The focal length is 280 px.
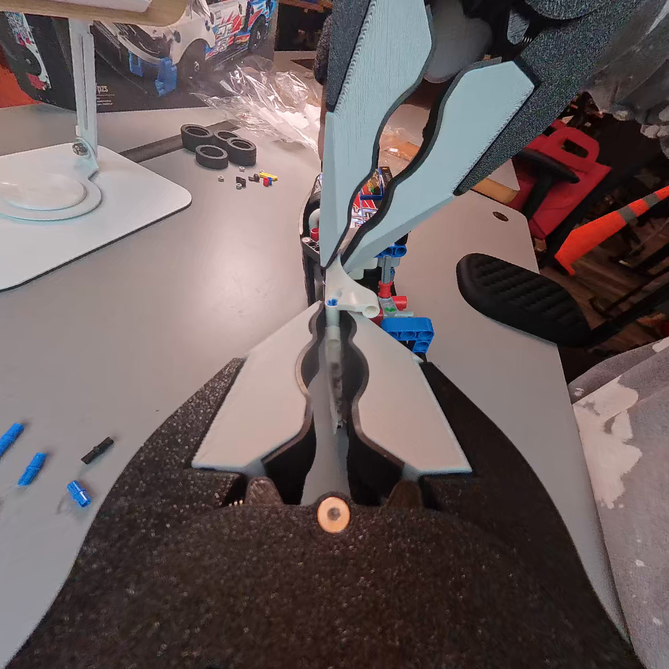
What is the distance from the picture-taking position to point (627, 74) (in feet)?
0.647

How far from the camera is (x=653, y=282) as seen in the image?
1706mm

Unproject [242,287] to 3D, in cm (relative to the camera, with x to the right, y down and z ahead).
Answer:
(-9.1, -4.6, 27.6)

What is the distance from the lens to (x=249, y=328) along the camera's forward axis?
0.249m

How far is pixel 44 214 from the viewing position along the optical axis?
255mm

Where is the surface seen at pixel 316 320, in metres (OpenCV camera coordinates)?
(-0.008, -0.006, 0.118)

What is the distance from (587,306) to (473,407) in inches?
101.64

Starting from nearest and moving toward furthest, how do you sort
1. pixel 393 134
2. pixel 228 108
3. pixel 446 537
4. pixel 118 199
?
pixel 446 537, pixel 118 199, pixel 228 108, pixel 393 134

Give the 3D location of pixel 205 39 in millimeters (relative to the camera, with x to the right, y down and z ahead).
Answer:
(-210, -479, 456)

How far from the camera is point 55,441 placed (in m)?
0.164

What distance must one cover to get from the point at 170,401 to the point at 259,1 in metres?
0.690

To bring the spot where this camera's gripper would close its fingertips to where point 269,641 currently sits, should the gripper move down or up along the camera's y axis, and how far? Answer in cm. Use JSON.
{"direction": "down", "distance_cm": 5.6}

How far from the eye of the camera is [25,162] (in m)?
0.294

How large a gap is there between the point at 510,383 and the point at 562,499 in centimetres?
10.5

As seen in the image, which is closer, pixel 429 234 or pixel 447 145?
pixel 447 145

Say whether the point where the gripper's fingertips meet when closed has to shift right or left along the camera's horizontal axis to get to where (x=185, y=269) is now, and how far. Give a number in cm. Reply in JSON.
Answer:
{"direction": "left", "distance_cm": 14.4}

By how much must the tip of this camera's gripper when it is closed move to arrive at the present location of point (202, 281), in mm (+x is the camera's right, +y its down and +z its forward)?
(-125, -36, 115)

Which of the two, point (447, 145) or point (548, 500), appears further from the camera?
point (447, 145)

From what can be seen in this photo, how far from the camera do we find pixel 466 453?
0.067 metres

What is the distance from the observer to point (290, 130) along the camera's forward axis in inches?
19.26

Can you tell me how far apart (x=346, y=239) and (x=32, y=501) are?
218mm

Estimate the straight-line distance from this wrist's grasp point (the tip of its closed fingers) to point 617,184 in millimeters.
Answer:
1293

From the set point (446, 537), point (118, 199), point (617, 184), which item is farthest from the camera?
point (617, 184)

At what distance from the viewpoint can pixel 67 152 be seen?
1.061ft

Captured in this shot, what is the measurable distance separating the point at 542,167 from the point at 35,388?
124.5cm

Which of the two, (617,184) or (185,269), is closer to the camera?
(185,269)

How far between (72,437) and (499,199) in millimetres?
791
